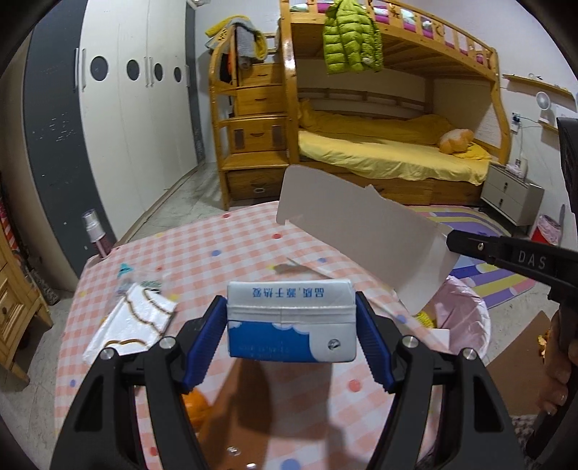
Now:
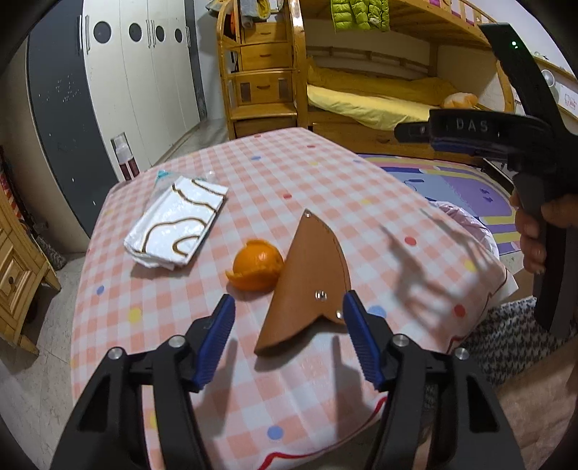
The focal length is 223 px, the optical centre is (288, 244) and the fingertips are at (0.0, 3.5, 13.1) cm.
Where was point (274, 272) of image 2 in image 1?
[197, 421]
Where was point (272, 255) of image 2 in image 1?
[196, 406]
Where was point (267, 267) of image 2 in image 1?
[190, 418]
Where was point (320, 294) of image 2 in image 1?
[234, 449]
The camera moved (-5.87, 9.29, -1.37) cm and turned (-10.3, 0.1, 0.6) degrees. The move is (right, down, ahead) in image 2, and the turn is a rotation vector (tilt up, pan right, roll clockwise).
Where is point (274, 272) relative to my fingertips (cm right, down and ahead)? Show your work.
Match in image 1: (197, 421)
Lens distortion: too large to triangulate
Depth by eye ≈ 15.5 cm
Right of the camera = (x − centre x) × depth / focal length = (274 − 288) × 15.5 / 223 = -1.0 cm
Down from the camera = (y − centre y) × depth / focal length = (272 − 244) × 15.5 / 223 = 1.9 cm
From the fingertips = (right, down, depth) − fingertips = (-1.0, 1.9, 15.5) − (0.0, 3.5, 13.1) = (-1.0, -1.6, 2.4) cm
Would the fingertips close on that exact spot? no
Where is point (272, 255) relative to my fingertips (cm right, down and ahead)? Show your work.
Match in image 1: (196, 406)
Lens distortion: too large to triangulate
Depth by eye ≈ 16.0 cm
Right of the camera = (x − centre x) × depth / focal length = (272 − 288) × 16.0 / 223 = -1.1 cm
Down from the camera = (y − centre y) × depth / focal length = (255 − 244) × 16.0 / 223 = 0.8 cm
From the fingertips = (right, down, depth) − fingertips = (-1.1, 0.8, 16.0) − (0.0, 3.5, 13.1) = (-1.1, -2.7, 2.9) cm
Would the fingertips close on that exact spot? no
